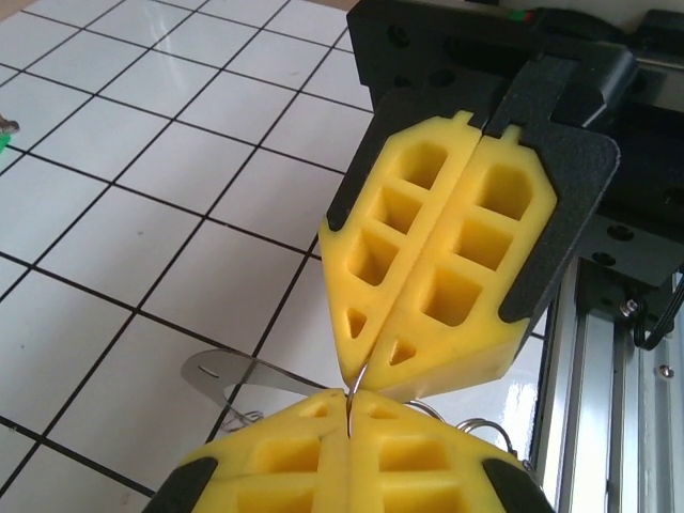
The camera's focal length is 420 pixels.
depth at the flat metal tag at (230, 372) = 0.300 m
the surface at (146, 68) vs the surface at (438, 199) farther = the surface at (146, 68)
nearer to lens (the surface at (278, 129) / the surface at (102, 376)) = the surface at (102, 376)
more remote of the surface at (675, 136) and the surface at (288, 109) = the surface at (288, 109)
